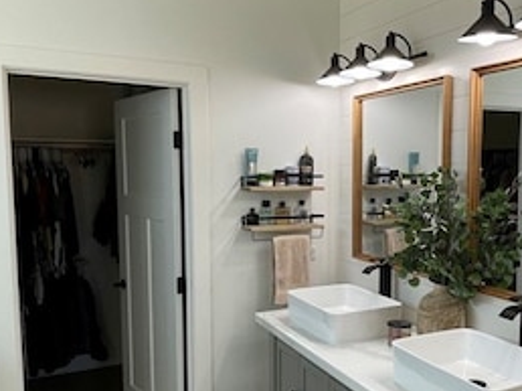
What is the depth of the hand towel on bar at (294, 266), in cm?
287.7
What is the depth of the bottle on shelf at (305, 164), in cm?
288.1
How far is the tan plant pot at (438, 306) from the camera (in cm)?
221.3
